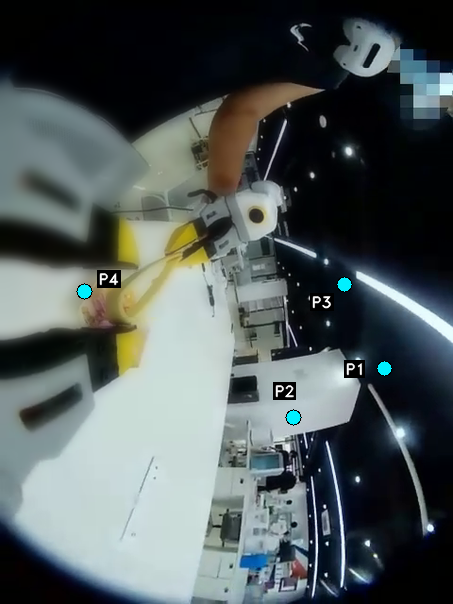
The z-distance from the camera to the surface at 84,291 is 0.31 m.
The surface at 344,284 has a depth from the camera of 3.13 m.
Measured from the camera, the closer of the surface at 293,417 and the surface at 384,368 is the surface at 384,368.
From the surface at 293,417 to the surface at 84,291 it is 3.34 m.
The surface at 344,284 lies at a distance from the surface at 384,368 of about 1.68 m.
